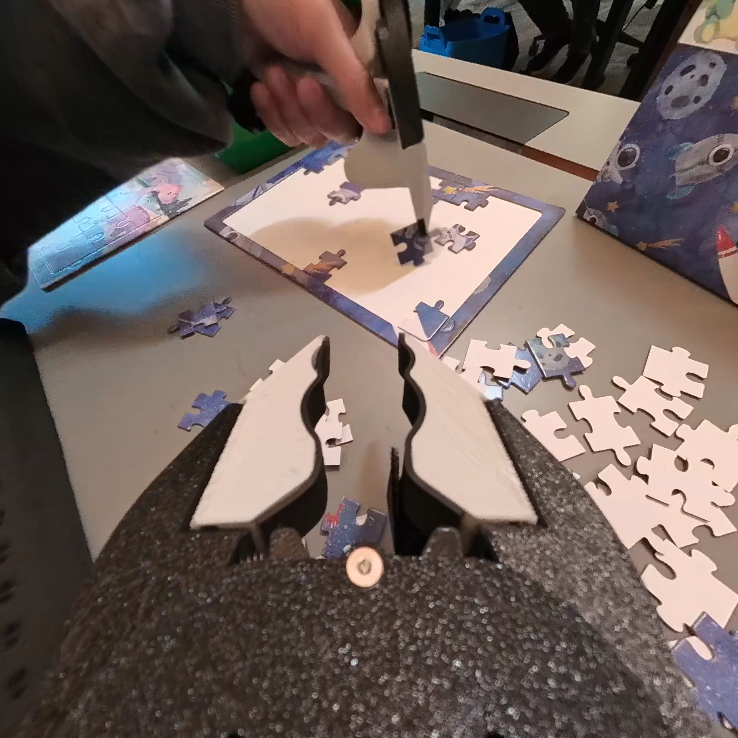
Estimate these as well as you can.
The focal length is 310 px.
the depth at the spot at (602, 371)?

20.6 centimetres.

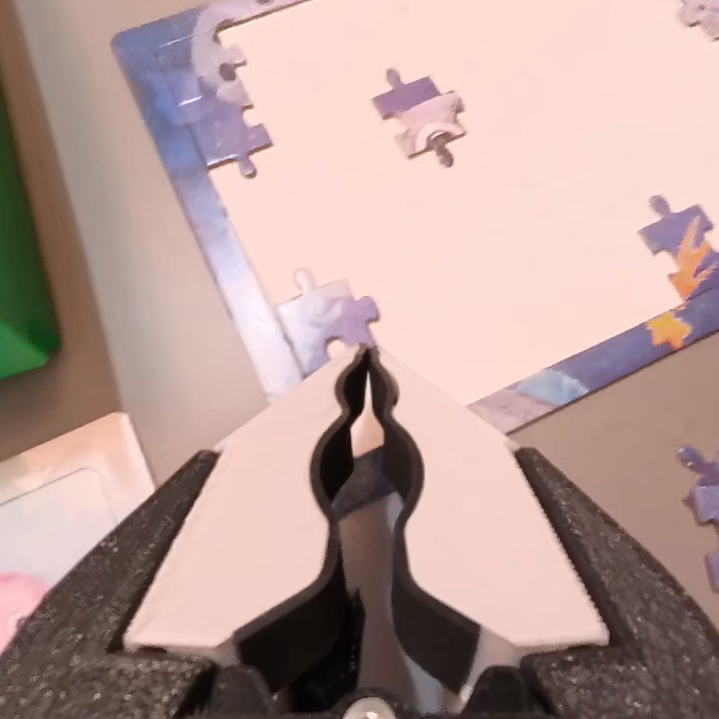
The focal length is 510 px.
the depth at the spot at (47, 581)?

15.2 centimetres.

